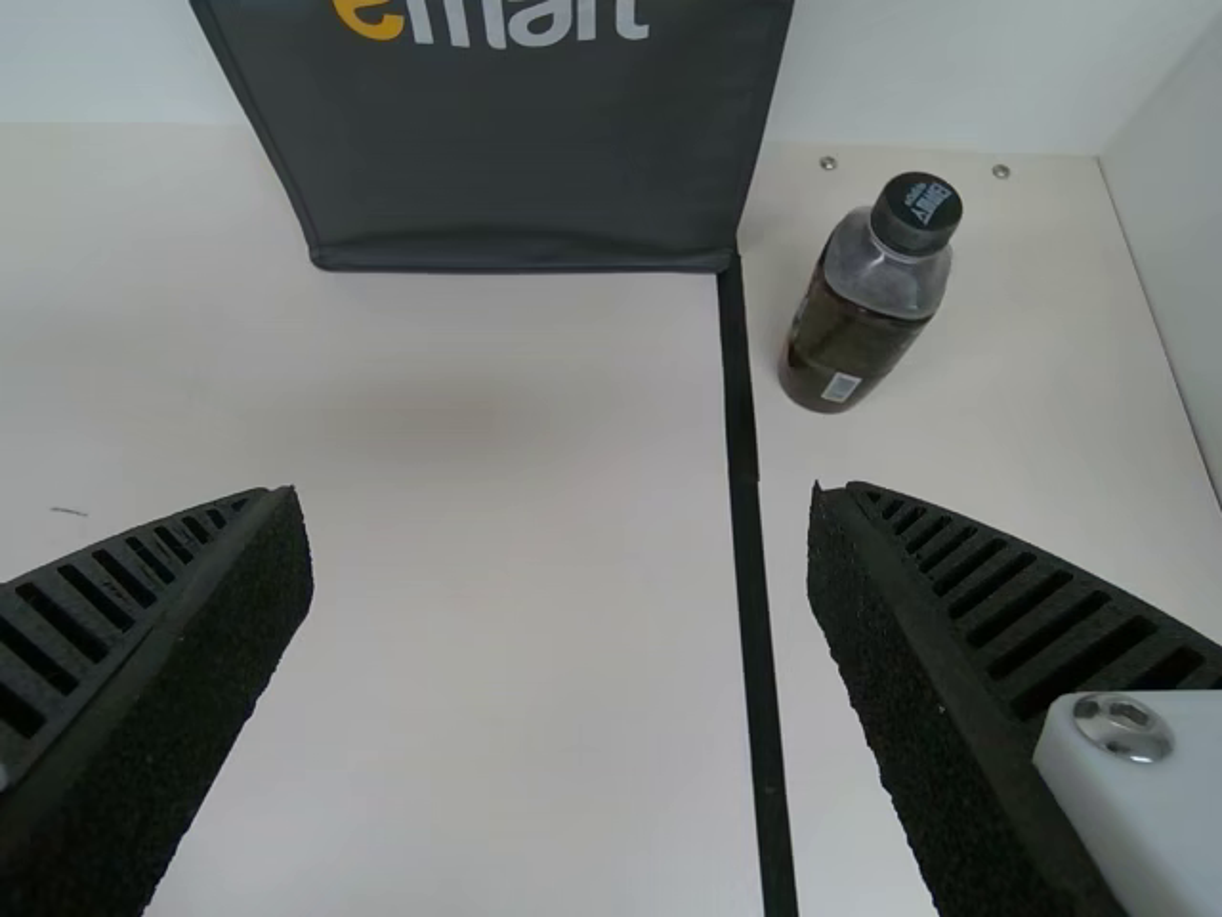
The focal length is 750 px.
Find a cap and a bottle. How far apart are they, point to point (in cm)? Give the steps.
Cap: at (919, 211), depth ≈ 35.4 cm
Bottle: at (875, 291), depth ≈ 38.1 cm
Difference across the image ≈ 3.5 cm
Depth difference = 38.1 − 35.4 = 2.7 cm
Total distance = √(difference across the image² + depth difference²) = √(3.5² + 2.7²) = 4.4 cm
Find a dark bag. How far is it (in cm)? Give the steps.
Location: (443, 134)
Edges: (258, 135), (760, 135)
Apparent size = 760 − 258 = 502 px
Physical size ≈ 28.9 cm
Distance from the camera = focal length × physical size / apparent size = 750 × 28.9 / 502 = 43.2 cm
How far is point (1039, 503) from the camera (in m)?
0.474
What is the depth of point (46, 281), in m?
0.509
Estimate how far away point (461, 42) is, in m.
0.359
